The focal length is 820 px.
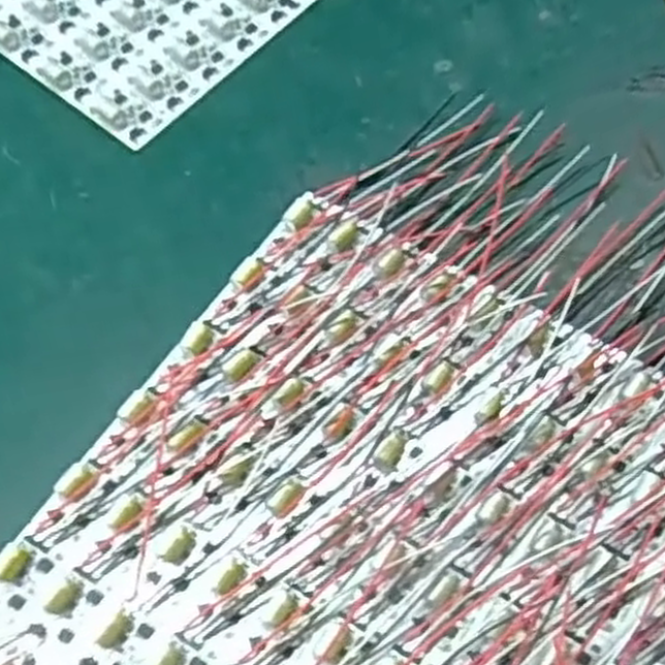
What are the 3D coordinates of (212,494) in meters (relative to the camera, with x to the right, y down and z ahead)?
(-0.043, 0.060, 0.308)

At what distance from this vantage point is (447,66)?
1.345 feet

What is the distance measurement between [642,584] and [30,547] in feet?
0.720

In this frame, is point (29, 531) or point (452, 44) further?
point (452, 44)

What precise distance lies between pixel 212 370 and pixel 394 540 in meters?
0.099

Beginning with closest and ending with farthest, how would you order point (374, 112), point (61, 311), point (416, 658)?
point (416, 658)
point (61, 311)
point (374, 112)

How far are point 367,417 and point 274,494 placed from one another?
45 mm

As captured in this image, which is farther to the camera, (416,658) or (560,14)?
(560,14)

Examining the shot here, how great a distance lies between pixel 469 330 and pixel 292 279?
0.075 meters

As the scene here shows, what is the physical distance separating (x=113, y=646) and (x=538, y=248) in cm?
22.4

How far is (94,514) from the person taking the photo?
313 millimetres

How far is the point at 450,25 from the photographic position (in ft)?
1.385

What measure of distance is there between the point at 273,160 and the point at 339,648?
0.218 m

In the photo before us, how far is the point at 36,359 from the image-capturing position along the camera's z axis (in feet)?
1.157

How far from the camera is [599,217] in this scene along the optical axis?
1.146 ft

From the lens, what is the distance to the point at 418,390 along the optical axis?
0.318m

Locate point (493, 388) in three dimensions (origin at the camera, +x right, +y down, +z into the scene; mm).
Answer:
(62, 22, 316)

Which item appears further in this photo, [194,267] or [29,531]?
[194,267]

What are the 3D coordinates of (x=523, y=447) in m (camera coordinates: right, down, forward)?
(0.072, 0.043, 0.302)

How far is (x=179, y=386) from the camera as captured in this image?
33.2 centimetres

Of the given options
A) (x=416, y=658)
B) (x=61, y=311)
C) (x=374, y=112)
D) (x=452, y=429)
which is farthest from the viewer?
(x=374, y=112)

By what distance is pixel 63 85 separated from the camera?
0.426 m

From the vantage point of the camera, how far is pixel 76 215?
0.390m
